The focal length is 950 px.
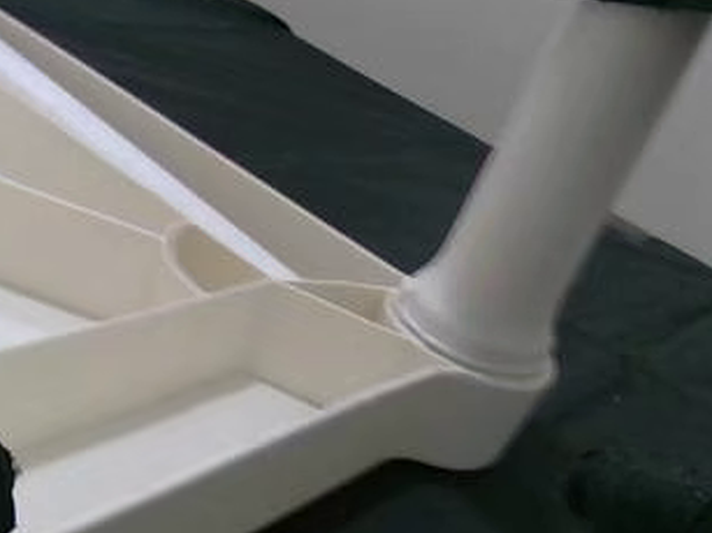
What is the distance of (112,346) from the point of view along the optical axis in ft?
0.781

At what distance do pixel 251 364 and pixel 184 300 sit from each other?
2.9 cm

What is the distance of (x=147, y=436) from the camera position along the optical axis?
0.802 ft

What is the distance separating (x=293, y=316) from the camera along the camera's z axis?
0.943 ft

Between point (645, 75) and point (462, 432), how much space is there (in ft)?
0.378

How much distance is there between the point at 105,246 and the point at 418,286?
96 mm

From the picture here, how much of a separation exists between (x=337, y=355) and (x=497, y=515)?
0.070m

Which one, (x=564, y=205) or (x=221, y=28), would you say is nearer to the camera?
(x=564, y=205)

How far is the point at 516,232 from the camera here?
28.1cm

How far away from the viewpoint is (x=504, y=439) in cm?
30.7

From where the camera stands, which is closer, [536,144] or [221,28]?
[536,144]

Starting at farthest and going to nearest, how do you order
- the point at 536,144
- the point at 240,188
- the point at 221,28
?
the point at 221,28, the point at 240,188, the point at 536,144

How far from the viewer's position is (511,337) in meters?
0.291

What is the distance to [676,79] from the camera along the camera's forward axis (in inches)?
10.54

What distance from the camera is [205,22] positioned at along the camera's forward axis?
0.863 metres

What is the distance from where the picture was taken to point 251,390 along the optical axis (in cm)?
28.2

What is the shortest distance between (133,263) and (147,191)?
37 millimetres

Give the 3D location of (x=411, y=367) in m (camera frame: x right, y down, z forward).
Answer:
(0.016, 0.030, 0.284)

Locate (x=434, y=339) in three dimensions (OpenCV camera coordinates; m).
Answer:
(0.023, 0.022, 0.289)

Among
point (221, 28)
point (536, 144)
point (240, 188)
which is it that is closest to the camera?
point (536, 144)

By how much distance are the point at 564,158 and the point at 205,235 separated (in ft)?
0.364

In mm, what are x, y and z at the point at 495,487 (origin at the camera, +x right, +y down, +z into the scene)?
(44, 72, 308)

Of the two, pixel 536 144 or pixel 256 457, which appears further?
pixel 536 144
